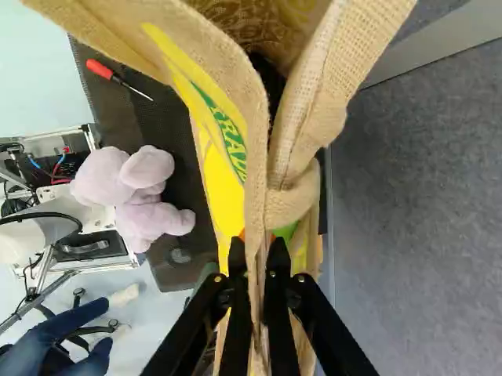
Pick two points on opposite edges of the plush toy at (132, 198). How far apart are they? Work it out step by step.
Actual size ≈ 24.3 cm
Edge pixels: (109, 146), (151, 242)
Apparent size = √((151 - 109)² + (242 - 146)²) = 105 px
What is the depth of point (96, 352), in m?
1.13
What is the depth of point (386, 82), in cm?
28.9
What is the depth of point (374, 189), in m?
0.36
